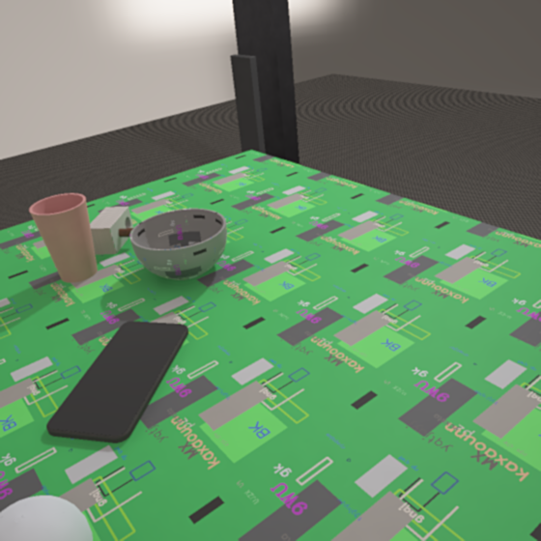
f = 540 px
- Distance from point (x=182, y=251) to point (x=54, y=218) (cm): 15.9
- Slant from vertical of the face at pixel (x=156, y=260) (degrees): 6
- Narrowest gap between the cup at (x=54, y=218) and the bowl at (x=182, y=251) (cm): 5.5
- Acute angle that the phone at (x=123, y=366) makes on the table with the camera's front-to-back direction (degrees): 16
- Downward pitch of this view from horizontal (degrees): 30
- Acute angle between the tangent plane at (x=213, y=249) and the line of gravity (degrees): 8
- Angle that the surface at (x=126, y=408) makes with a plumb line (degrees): 90
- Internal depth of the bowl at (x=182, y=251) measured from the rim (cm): 5.0
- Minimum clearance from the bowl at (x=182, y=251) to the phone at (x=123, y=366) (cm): 7.6
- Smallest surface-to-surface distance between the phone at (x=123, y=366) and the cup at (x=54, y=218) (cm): 13.9
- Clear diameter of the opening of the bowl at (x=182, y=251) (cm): 11.3
